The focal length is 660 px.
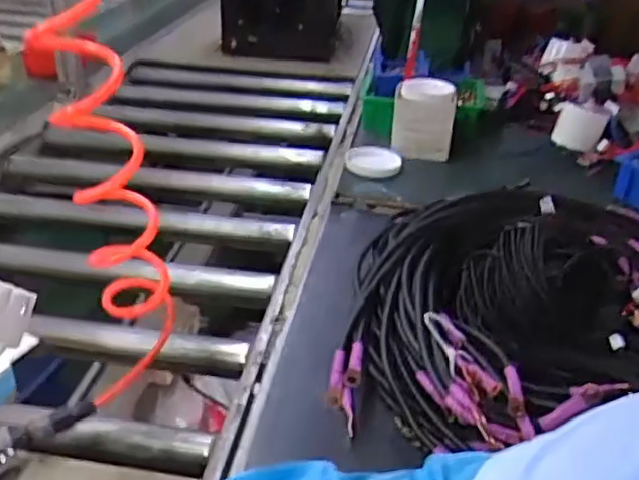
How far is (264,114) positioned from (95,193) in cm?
92.9

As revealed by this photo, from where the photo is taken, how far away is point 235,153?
1344mm

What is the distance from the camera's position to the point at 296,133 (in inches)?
55.56

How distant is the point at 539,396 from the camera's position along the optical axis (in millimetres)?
654

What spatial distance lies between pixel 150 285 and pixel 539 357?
42.2 centimetres

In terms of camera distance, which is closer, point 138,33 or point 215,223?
point 215,223

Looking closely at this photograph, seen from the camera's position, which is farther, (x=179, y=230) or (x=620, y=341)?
(x=179, y=230)

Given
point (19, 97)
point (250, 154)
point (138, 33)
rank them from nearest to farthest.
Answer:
point (250, 154) < point (19, 97) < point (138, 33)

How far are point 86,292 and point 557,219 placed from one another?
0.666 metres

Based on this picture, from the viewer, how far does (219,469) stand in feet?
2.096

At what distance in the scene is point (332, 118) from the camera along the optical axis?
4.781 feet

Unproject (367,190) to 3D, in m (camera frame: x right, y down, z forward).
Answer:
(0.079, -0.083, 1.089)

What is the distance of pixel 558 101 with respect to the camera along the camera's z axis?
123.6cm

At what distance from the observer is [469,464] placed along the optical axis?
40.8 cm

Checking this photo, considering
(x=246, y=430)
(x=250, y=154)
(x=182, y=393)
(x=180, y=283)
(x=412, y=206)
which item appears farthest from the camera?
(x=250, y=154)

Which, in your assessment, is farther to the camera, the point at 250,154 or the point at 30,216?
the point at 250,154

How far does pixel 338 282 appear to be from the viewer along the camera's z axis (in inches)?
34.33

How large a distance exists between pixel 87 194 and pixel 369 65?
4.182 feet

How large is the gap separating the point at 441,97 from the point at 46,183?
730mm

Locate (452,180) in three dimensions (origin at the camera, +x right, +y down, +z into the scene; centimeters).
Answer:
(23.1, -10.4, 114.2)

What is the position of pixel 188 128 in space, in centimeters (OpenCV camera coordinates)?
(-28.7, -24.5, 144.2)

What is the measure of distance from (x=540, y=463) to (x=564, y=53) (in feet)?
3.753

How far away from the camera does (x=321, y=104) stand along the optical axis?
1.524 meters
